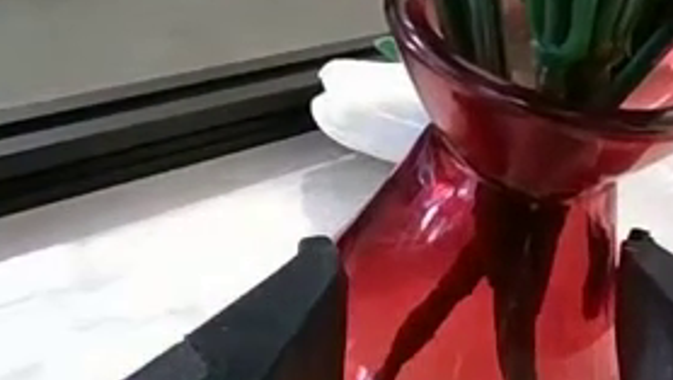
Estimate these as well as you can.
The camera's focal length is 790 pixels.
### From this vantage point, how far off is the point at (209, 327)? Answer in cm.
About 8.0cm.

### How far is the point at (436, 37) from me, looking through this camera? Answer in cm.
About 8.5cm.

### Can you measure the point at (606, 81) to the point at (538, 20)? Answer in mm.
About 10mm.

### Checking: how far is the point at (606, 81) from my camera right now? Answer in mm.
About 81mm.

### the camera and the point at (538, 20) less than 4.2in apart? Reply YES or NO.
YES.

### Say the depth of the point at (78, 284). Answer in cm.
About 19.2cm.

